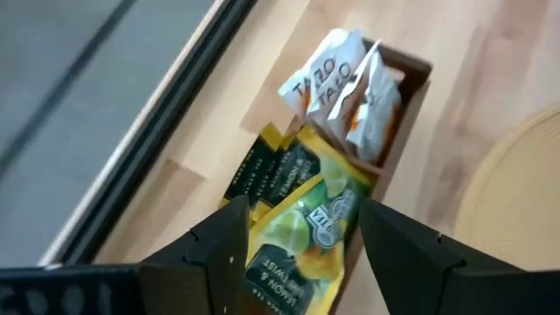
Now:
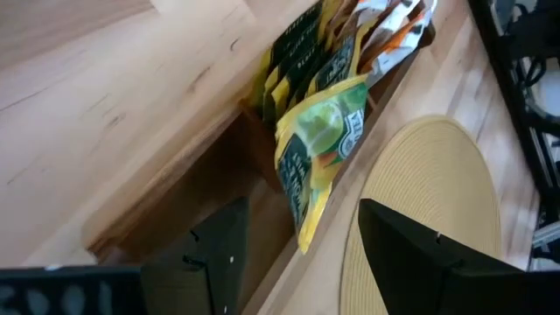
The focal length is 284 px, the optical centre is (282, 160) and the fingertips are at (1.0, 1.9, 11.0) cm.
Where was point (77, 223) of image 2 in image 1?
out of view
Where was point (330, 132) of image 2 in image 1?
[299, 232]
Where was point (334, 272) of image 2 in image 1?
out of view
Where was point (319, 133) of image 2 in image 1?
[292, 235]
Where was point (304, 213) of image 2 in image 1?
[306, 304]
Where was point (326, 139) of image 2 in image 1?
[301, 238]
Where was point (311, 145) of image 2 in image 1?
[290, 246]
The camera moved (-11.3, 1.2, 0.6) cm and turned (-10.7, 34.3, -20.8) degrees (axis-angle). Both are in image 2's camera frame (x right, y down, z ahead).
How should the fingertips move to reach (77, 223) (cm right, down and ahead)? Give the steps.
Same point in image 1: out of view, so can't triangulate
Estimated depth ≈ 13.0 cm
Right of the camera = (x - centre x) · depth / focal length = (77 - 282) · 13.0 / 284 = -9.4 cm
Down from the camera = (y - centre y) · depth / focal length = (223 - 160) · 13.0 / 284 = 2.9 cm
From the fingertips = (right, down, depth) - fingertips = (-9.4, 2.9, 13.0) - (1.0, 1.9, 11.0) = (-10.4, 1.0, 2.0) cm
Between the fingers? no
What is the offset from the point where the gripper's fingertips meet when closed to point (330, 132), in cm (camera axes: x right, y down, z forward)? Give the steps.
Same point in image 1: (299, 232)
Lens distortion: small
Without the rotation = (299, 232) rotated by (10.7, -34.3, 20.8) degrees = (95, 152)
Parallax in x = 95 - 330 = -235 px
Pixels from centre = 95 - 282 = -187 px
Depth = (focal length · move right - pixels from centre · move ahead) / parallax = (284 · (-11.3) - (-187) · 0.6) / (-235) = (-3209.2 - (-112.2)) / (-235) = -3097 / (-235) = 13.2 cm
Right of the camera = (x - centre x) · depth / focal length = (330 - 282) · 13.2 / 284 = 2.2 cm
Down from the camera = (y - centre y) · depth / focal length = (132 - 160) · 13.2 / 284 = -1.3 cm
From the fingertips = (right, down, depth) - fingertips = (2.2, -1.3, 13.2) - (1.0, 1.9, 11.0) = (1.2, -3.2, 2.2) cm
Between the fingers? no
